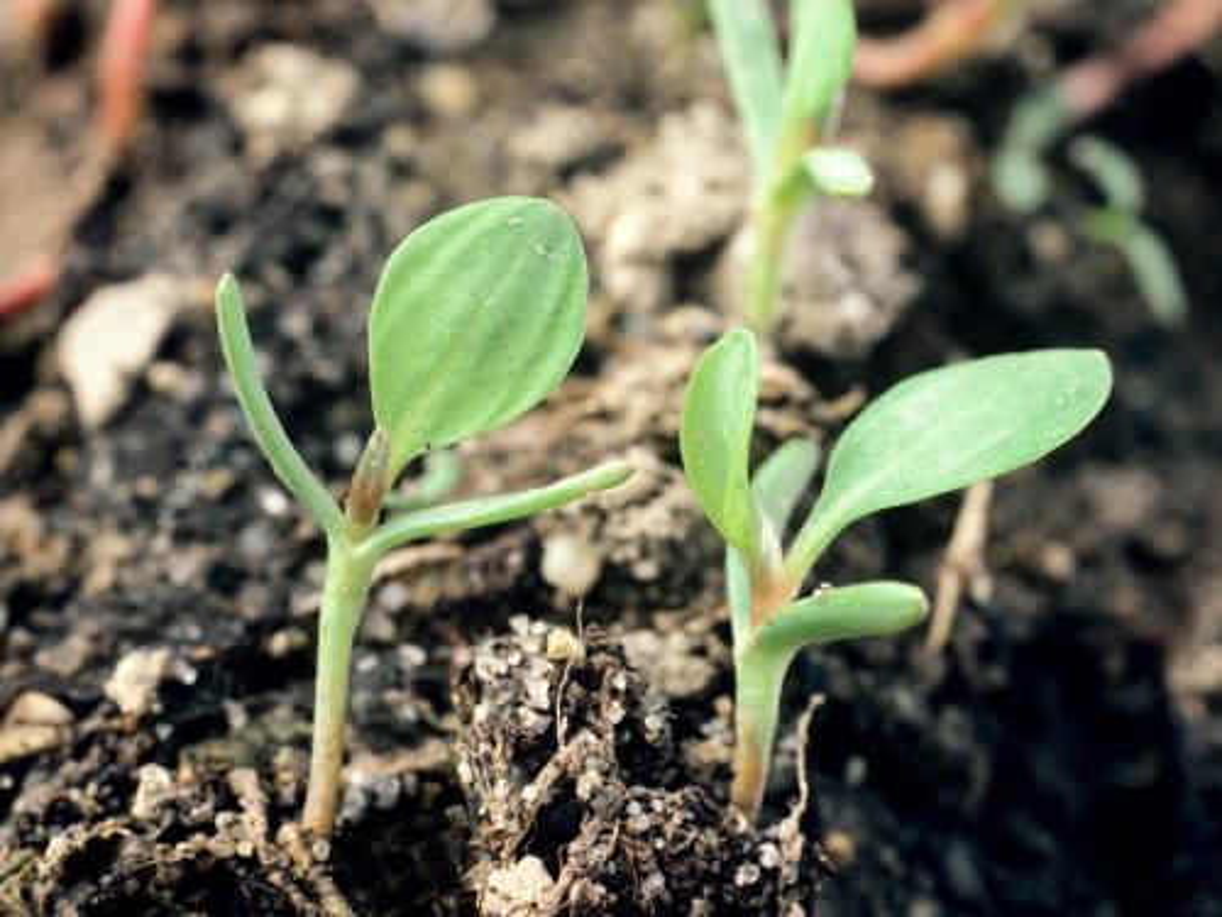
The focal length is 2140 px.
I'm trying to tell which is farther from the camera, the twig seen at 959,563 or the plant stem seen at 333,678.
the twig
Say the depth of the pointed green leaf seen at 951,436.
0.124 m
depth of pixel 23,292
0.171 m
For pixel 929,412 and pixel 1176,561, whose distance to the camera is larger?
pixel 1176,561
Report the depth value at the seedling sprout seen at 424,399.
0.121 m
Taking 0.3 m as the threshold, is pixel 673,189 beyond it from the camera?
no
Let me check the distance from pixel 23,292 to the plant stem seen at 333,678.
0.061 m
